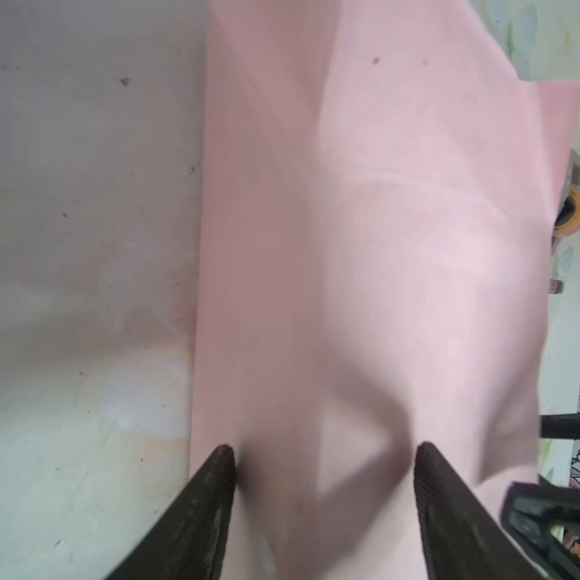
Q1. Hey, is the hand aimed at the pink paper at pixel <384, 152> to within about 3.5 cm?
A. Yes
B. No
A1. B

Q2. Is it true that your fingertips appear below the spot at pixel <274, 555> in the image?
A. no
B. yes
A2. A

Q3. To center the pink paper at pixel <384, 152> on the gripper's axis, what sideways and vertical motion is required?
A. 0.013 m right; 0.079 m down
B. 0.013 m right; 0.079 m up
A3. B

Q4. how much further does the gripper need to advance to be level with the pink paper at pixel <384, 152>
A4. 0.009 m

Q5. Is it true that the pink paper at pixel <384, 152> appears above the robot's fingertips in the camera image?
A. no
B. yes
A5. B

